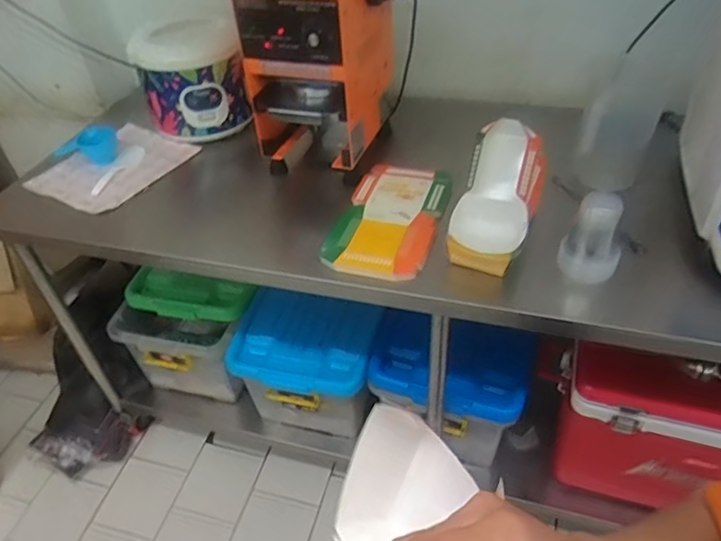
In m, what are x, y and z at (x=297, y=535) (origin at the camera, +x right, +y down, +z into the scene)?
(-0.166, 0.700, 1.472)

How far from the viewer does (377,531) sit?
0.428 meters

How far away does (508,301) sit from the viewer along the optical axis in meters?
0.895

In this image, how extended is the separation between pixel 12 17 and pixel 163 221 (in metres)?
0.745

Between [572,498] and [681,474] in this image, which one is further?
[572,498]

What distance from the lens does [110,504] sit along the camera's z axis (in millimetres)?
1579

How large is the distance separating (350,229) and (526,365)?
52.3 centimetres

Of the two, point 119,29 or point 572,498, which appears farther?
point 119,29

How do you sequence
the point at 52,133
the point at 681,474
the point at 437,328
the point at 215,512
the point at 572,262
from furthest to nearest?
1. the point at 52,133
2. the point at 215,512
3. the point at 681,474
4. the point at 437,328
5. the point at 572,262

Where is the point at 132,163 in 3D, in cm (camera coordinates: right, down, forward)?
(-53.5, -25.0, 130.9)

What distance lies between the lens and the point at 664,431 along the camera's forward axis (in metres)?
1.099

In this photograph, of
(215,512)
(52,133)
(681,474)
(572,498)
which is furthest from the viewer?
(52,133)

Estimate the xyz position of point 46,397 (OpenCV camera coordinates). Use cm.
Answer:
(-107.2, 43.3, 189.3)

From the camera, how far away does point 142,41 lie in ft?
3.968

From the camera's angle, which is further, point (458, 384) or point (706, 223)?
point (458, 384)

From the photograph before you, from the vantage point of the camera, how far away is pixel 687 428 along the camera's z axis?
107.7cm

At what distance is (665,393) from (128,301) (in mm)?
1296

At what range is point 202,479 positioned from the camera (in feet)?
5.269

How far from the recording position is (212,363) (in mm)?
1450

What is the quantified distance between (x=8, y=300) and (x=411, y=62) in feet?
4.249

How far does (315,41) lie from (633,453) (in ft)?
3.490

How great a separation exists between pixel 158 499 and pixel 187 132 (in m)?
1.022

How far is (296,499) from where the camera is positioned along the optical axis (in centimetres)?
154.0
